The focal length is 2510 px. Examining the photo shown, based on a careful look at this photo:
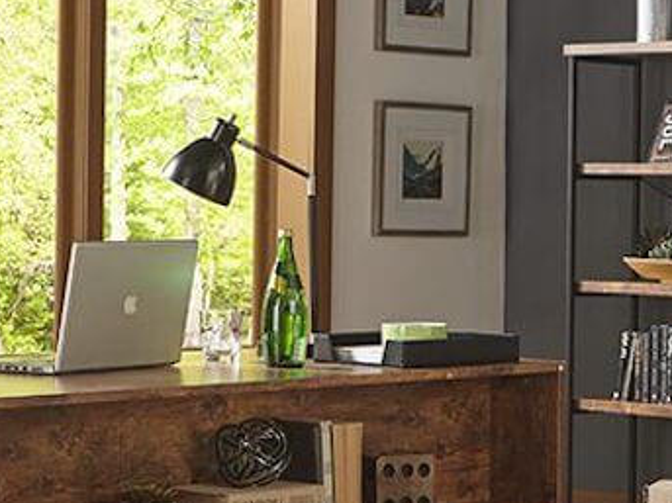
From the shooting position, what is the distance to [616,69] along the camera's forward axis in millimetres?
8866

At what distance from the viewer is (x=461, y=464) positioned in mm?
5408

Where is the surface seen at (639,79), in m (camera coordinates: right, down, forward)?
(1.06, -0.60, 8.73)

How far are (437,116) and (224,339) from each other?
3.90 m

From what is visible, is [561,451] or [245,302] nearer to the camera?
[561,451]

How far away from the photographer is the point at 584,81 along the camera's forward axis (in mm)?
8938

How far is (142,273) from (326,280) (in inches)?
146

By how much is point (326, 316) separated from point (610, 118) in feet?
4.08

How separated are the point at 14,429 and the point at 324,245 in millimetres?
4184

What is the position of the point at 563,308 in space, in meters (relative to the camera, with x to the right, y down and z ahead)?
(0.82, 0.20, 9.00)

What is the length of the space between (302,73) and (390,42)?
40cm

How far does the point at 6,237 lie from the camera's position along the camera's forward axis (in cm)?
783

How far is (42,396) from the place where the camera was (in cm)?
440

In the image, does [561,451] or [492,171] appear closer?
[561,451]

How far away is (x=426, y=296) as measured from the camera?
8.96 m

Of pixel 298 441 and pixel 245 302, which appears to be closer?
pixel 298 441

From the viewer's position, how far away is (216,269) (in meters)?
8.52

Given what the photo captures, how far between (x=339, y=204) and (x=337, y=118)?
0.97ft

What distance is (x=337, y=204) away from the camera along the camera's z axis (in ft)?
28.5

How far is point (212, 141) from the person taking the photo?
513cm

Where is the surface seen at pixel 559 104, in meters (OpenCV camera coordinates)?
(0.80, -0.53, 9.04)
